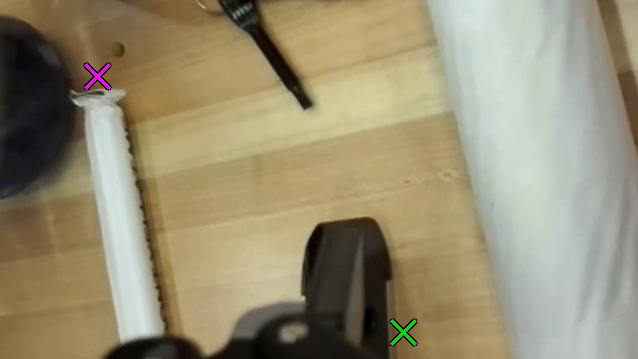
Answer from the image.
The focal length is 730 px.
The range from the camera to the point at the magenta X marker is 0.371 m.
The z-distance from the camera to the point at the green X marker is 0.292 m.
